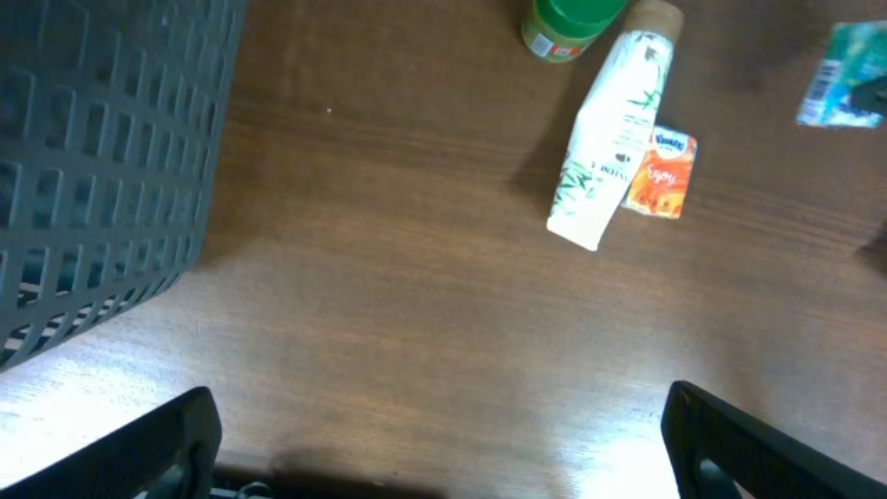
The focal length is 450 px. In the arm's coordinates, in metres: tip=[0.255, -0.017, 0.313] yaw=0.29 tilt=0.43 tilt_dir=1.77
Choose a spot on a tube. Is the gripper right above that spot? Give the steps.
Tube: pixel (620, 106)
Where the gripper would land: (429, 278)
Offset right in the picture ~ 0.163 m
Offset up in the picture ~ 0.152 m
Picture right, in the arm's axes = (cos(yaw), sin(yaw)) = (cos(0.29), sin(0.29)) = (0.958, 0.286)
Picture up, in the arm's axes = (-sin(yaw), cos(yaw)) = (-0.286, 0.958)
Move = offset right * picture right + offset up * picture up = 0.163 * (0.958, 0.286) + 0.152 * (-0.286, 0.958) = (0.113, 0.192) m
Target = tip + move = (0.255, -0.017) + (0.113, 0.192) = (0.368, 0.175) m
Length of the move = sqrt(0.113**2 + 0.192**2) = 0.223 m
Lined up (within 0.02 m)? 0.223 >= 0.02, so no
